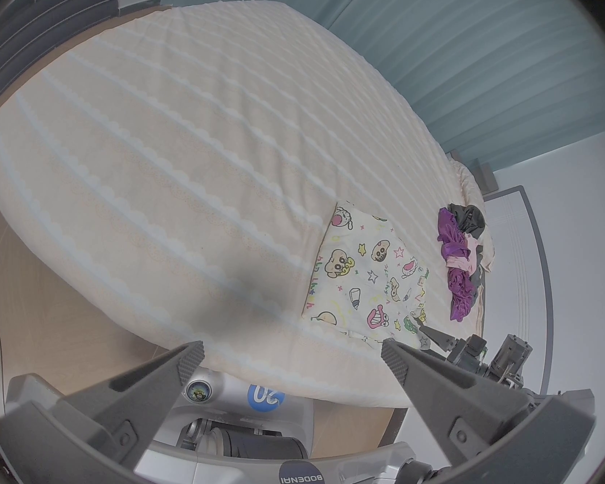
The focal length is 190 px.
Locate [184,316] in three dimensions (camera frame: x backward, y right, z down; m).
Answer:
(-0.181, -0.135, 0.084)

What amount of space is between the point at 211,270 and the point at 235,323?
0.07m

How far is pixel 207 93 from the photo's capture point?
0.850 ft

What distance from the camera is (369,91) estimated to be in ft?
2.02

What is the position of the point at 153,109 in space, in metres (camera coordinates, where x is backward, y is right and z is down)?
(-0.205, -0.225, -0.210)

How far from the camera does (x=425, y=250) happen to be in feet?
1.67

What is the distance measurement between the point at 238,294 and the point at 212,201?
0.12 meters

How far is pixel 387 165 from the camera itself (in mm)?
497

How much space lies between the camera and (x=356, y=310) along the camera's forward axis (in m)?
0.27

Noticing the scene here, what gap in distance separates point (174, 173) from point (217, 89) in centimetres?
20.2

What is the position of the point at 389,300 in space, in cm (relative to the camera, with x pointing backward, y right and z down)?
(-31.3, 15.8, 10.4)

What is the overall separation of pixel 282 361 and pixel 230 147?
32.2 centimetres

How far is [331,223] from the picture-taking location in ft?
1.04

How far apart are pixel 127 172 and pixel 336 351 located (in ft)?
1.30

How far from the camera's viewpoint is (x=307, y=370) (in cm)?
24.2

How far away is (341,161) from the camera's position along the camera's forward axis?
38.7 centimetres

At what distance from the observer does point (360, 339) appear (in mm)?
304

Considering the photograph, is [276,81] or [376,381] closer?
[376,381]

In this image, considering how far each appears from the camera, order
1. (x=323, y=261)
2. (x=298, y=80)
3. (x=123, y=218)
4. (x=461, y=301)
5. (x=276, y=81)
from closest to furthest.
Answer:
(x=123, y=218), (x=323, y=261), (x=276, y=81), (x=298, y=80), (x=461, y=301)

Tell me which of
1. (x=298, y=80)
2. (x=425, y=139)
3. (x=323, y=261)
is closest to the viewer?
(x=323, y=261)

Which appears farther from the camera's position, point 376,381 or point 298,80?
point 298,80

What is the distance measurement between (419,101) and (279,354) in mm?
1706
